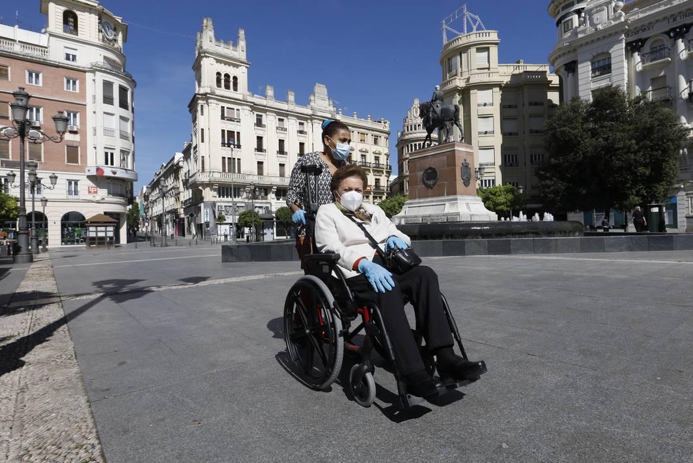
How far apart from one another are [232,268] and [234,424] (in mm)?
8849

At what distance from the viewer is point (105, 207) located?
38799 millimetres

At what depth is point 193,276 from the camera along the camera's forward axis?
9546mm

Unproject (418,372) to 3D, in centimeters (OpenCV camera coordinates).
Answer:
(38, 74, 216)

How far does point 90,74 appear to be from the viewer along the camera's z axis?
126 feet

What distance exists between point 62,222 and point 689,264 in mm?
42839

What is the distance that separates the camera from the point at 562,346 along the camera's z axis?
3297 millimetres

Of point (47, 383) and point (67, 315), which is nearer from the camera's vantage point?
point (47, 383)

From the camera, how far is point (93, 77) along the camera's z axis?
38298 mm

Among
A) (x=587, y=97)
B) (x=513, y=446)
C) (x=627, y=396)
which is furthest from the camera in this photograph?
(x=587, y=97)

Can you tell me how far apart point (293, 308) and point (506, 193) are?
41620 mm

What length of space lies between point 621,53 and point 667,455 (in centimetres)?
4230

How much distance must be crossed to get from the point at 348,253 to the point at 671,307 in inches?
161

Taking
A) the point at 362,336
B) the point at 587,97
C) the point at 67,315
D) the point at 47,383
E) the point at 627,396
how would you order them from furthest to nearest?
the point at 587,97
the point at 67,315
the point at 362,336
the point at 47,383
the point at 627,396

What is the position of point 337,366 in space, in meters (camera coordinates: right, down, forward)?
(-0.05, 0.81, 2.51)

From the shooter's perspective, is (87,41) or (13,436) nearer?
(13,436)

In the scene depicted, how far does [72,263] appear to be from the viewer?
1570cm

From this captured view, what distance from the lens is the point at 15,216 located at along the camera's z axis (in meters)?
29.0

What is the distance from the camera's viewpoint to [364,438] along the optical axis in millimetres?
2070

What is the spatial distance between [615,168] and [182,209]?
58.3m

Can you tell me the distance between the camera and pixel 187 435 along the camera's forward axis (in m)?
2.21

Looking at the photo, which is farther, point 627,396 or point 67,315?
point 67,315

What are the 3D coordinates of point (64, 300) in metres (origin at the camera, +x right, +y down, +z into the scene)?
(-4.40, 1.07, 6.75)
